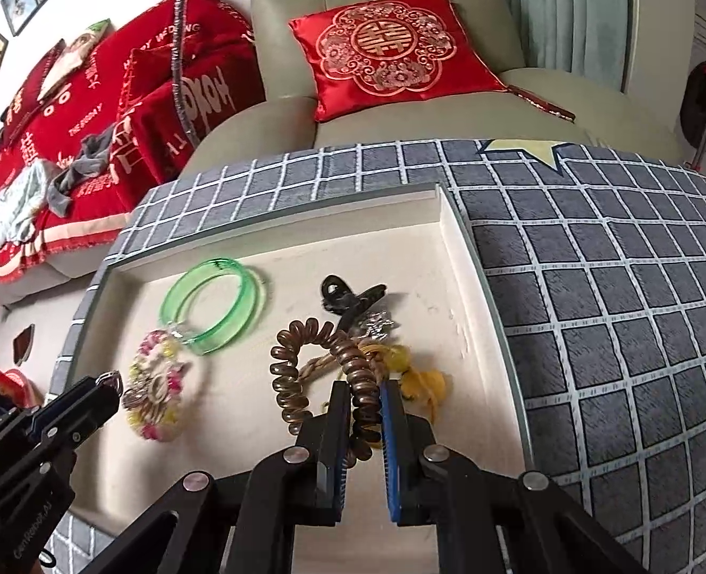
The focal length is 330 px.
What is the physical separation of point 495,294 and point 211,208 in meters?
0.277

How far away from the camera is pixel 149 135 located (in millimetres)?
599

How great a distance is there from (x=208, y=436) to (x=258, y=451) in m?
0.034

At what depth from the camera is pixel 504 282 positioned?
0.187m

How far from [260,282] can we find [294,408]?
122 mm

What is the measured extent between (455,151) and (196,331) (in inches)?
10.62

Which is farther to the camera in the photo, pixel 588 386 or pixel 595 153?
pixel 595 153

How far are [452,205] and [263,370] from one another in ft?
0.483

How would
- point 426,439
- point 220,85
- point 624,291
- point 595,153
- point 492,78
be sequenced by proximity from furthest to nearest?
point 220,85
point 492,78
point 595,153
point 624,291
point 426,439

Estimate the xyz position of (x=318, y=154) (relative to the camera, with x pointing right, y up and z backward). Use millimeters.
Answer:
(-36, 138, -319)

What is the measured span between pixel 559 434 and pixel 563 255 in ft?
0.396

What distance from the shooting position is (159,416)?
0.168 metres

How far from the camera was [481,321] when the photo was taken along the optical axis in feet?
0.507

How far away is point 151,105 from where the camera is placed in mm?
583

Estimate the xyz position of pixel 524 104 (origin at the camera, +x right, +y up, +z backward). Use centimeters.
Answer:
(31.9, 35.4, -48.7)

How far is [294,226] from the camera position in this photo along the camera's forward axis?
224 millimetres

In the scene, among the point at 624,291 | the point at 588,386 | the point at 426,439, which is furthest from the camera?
the point at 624,291

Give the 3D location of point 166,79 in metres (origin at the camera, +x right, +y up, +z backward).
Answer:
(-0.562, 0.635, -0.719)

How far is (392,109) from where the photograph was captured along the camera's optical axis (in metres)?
0.573

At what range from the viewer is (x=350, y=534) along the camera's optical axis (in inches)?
4.71

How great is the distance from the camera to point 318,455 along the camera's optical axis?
7.8 cm

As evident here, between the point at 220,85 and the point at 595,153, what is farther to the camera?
the point at 220,85

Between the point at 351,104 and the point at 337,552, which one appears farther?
the point at 351,104
